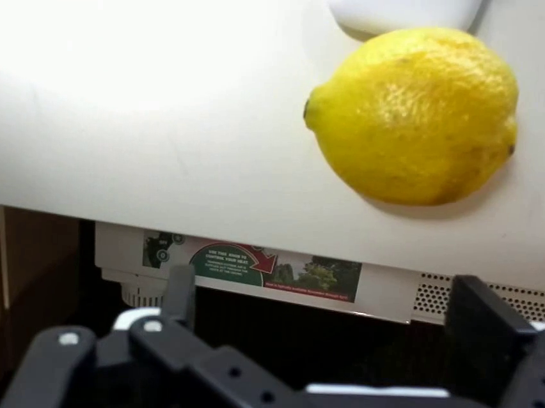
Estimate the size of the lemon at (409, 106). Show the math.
Physical size: about 6.7 cm
Edges: (356, 50), (483, 184)
Apparent size = sqrt((483 - 356)^2 + (184 - 50)^2) = 185 px
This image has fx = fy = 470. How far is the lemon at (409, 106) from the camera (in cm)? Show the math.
Distance = focal length * physical size / apparent size = 470 * 6.7 / 185 = 17.0 cm
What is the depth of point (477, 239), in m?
0.22
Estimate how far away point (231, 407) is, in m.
0.08
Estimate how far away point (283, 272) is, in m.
0.43
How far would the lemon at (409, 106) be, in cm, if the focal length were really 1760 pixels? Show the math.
Distance = focal length * physical size / apparent size = 1760 * 6.7 / 185 = 63.7 cm
